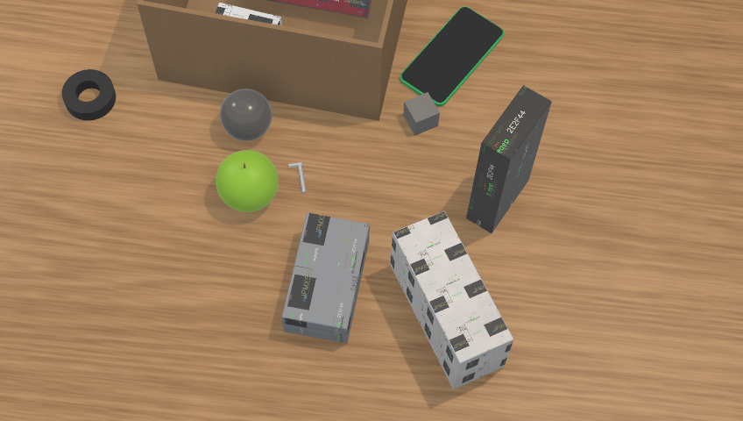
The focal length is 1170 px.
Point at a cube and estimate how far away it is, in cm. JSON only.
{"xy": [421, 113], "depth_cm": 150.6}
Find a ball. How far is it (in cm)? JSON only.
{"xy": [245, 115], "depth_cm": 146.9}
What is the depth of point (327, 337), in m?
1.398
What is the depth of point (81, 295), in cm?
142.8
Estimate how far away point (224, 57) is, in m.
1.477
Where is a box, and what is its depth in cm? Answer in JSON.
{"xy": [449, 300], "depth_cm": 132.5}
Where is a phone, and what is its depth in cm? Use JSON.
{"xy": [452, 55], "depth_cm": 157.5}
